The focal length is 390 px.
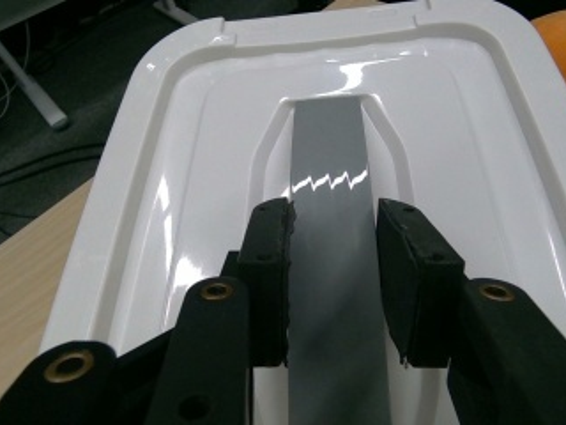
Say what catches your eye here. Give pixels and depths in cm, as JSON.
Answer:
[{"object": "grey handle", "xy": [328, 151], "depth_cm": 12.9}, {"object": "white lid", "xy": [473, 160], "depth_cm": 13.3}]

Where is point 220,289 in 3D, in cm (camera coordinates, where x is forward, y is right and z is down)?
(7.4, -1.2, 1.5)

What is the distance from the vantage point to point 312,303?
0.096 metres

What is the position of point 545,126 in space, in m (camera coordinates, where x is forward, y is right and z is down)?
(0.123, 0.088, -0.029)

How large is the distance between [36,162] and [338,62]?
5.326 ft

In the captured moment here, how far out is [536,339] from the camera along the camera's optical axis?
5.7 cm

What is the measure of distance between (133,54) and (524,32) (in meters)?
1.968

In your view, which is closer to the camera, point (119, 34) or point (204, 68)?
point (204, 68)

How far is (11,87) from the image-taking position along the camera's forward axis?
5.710 feet

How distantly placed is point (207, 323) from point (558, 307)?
88 mm

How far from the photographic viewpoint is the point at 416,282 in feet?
0.244

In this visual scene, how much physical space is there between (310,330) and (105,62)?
2.048m

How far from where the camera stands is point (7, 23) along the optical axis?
1600mm

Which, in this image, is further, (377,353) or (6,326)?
(6,326)

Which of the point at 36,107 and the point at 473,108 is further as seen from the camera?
the point at 36,107

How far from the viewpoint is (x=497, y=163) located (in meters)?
0.130

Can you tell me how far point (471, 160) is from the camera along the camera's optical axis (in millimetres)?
133

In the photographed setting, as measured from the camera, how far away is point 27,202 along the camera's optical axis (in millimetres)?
1358
